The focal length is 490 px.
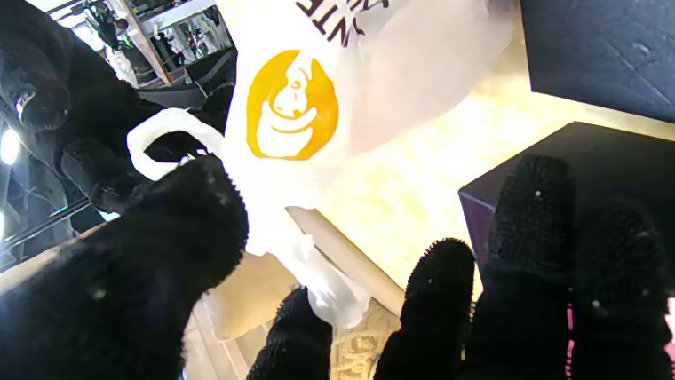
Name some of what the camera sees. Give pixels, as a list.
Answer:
- orange round logo (290,105)

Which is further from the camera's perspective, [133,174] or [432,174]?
[432,174]

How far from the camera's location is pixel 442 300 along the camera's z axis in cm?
13.0

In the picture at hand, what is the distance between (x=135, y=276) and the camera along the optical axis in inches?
2.60

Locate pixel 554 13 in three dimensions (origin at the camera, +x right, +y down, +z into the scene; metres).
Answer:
(0.086, -0.069, 0.195)

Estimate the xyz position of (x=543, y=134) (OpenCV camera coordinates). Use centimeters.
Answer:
(11.6, -3.1, 27.4)

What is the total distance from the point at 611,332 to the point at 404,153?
35.4 centimetres

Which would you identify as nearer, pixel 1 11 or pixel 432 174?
pixel 1 11

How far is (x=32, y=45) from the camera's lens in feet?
0.92

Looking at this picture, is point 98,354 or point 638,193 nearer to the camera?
point 98,354

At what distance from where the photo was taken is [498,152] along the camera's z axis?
322 mm

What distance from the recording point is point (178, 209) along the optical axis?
0.258ft

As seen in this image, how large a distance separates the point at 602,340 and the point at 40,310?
105mm

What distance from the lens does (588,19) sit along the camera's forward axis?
0.18 metres

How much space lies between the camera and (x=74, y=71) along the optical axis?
0.30 meters

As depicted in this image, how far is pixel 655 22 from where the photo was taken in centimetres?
16.0

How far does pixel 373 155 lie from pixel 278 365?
0.41 m

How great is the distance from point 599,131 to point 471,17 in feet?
0.28
